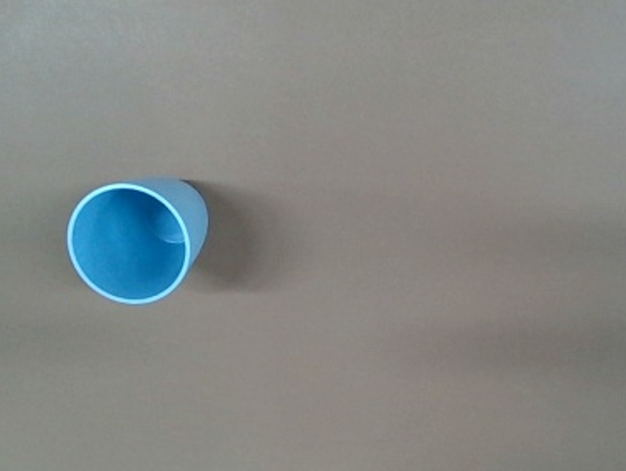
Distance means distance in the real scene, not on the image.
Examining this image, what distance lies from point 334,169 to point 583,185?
193mm

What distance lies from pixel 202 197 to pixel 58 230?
0.396 ft

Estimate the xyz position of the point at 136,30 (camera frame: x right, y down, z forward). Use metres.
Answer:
(-0.128, -0.148, 0.483)

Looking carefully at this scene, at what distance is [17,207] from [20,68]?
10.6cm

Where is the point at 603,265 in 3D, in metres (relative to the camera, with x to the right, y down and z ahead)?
(0.233, 0.024, 0.497)

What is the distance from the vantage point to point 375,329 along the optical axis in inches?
20.60

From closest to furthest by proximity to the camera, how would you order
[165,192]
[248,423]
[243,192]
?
1. [165,192]
2. [243,192]
3. [248,423]

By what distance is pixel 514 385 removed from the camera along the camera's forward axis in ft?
1.726

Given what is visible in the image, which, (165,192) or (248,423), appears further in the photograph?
(248,423)

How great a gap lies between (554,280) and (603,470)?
188 mm

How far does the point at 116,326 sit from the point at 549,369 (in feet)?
1.196

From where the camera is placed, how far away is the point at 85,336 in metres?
0.543

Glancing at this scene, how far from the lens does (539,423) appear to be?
1.747 ft

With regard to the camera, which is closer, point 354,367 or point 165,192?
point 165,192

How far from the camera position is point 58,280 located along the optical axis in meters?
0.533

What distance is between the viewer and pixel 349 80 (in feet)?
1.574

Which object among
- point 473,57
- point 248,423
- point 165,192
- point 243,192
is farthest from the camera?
point 248,423

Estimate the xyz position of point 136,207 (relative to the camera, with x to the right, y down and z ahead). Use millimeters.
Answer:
(-134, -21, 498)

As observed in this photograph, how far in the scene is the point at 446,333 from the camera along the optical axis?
1.705ft

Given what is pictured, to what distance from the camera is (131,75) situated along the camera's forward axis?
49.1cm

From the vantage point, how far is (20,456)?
575 mm

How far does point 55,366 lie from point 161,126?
0.226 meters

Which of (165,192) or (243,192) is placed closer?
(165,192)
